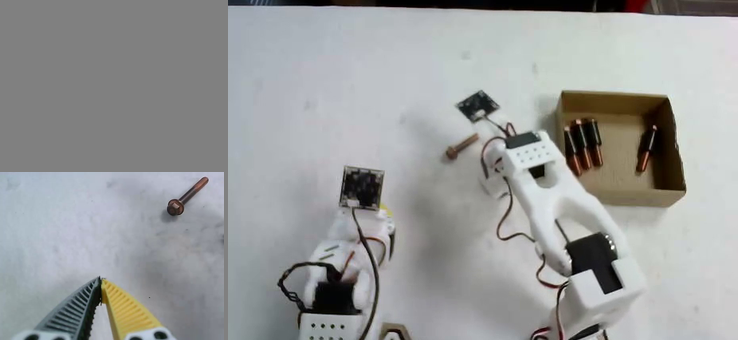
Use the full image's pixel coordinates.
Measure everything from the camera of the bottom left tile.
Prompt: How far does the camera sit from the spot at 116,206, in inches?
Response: The camera is 8.0 inches from the spot at 116,206.

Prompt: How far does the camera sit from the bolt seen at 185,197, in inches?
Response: The camera is 7.3 inches from the bolt seen at 185,197.

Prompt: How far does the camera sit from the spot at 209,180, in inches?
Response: The camera is 8.1 inches from the spot at 209,180.

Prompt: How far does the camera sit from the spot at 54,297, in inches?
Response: The camera is 6.5 inches from the spot at 54,297.

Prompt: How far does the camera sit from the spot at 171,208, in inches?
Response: The camera is 7.2 inches from the spot at 171,208.

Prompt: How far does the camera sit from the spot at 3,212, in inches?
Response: The camera is 8.5 inches from the spot at 3,212.

